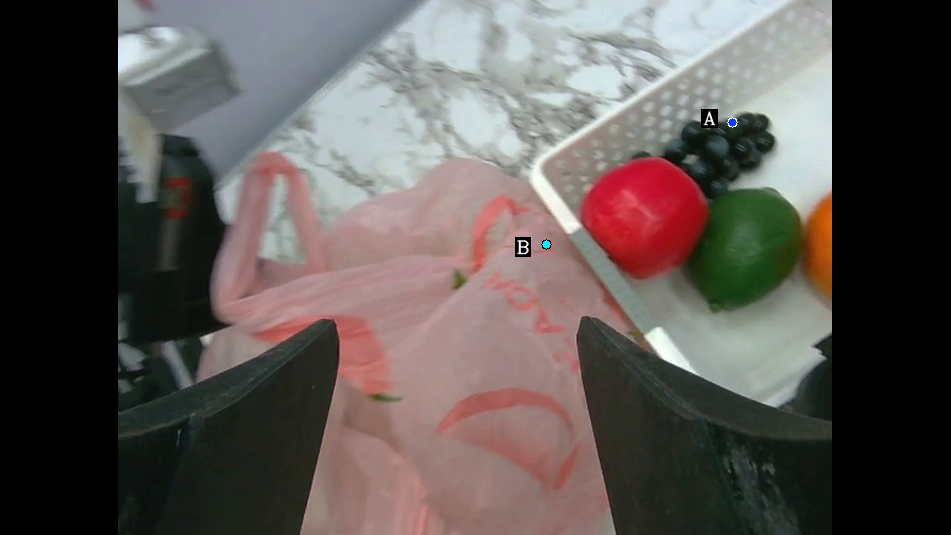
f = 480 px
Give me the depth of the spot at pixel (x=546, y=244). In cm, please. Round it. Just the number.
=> 27
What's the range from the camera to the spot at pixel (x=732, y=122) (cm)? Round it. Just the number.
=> 35
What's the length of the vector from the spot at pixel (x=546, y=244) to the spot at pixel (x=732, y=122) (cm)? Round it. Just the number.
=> 20
